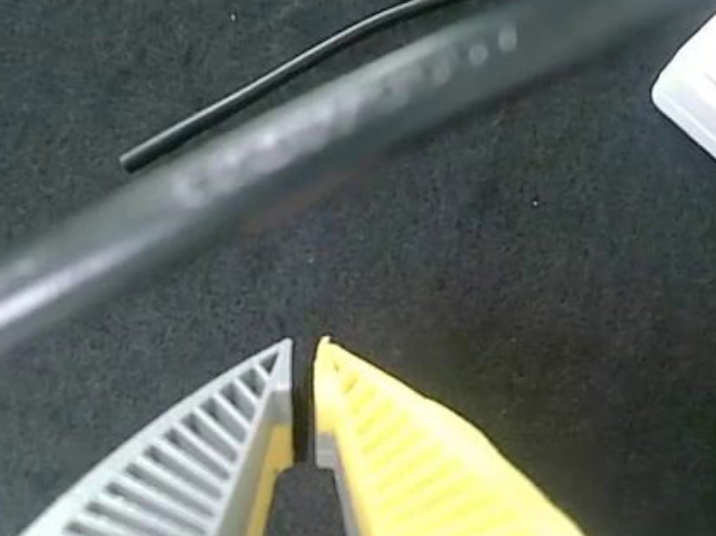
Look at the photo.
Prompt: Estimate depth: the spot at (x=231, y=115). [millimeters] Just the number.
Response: 163

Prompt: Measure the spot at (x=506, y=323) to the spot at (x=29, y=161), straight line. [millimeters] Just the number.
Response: 107

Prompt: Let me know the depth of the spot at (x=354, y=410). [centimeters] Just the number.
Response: 11.3

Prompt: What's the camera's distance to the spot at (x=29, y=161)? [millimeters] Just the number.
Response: 167

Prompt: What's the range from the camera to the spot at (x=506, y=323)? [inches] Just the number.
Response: 6.1

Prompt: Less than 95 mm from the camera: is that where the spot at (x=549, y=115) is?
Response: no

